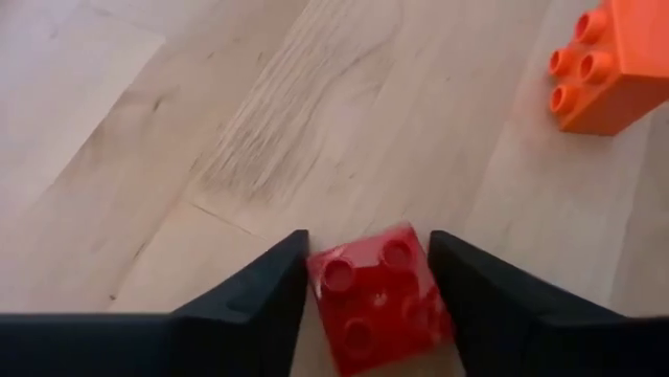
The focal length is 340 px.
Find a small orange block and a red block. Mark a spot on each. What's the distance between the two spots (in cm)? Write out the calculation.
Small orange block: at (609, 68), depth ≈ 9.7 cm
Red block: at (384, 314), depth ≈ 7.8 cm
Difference across the image ≈ 9.3 cm
Depth difference = 9.7 - 7.8 = 1.9 cm
Distance = √(difference across the image² + depth difference²) = √(9.3² + 1.9²) = 9.5 cm
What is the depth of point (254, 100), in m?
0.125
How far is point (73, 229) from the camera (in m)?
0.112
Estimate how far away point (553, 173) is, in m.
0.110
